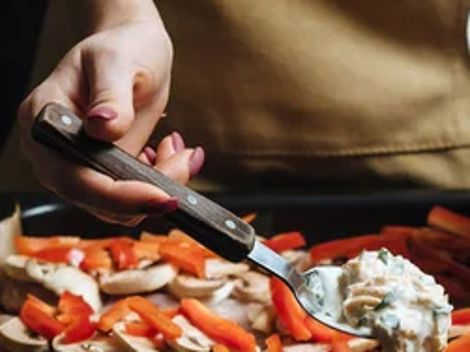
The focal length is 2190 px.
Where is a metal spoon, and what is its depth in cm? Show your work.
Position in the image: (191, 212)
Endpoints: (38, 115), (367, 332)
Size in pixels = √((367 − 38)² + (332 − 115)²) = 394 px
Physical size ≈ 17.2 cm
Distance = focal length × physical size ÷ size in pixels = 2190 × 17.2 ÷ 394 = 95.6 cm
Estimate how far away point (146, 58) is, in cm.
100.3
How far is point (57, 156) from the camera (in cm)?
95.1
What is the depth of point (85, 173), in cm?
94.5
